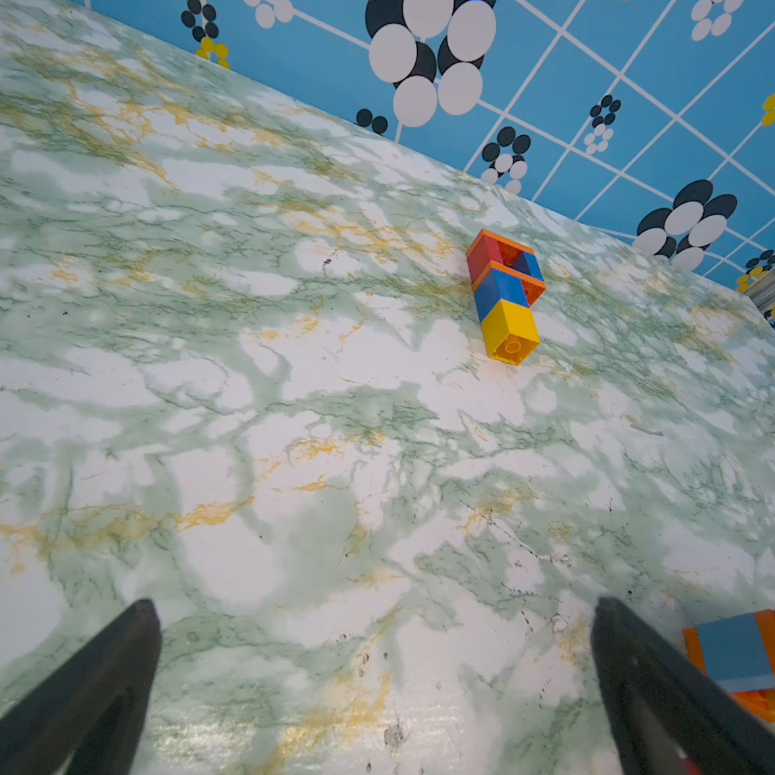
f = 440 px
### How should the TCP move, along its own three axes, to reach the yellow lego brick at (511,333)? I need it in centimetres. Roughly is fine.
12 to the right, 5 down, 28 forward

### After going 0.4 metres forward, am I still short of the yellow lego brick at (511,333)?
No.

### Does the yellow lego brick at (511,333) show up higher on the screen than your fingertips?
Yes.

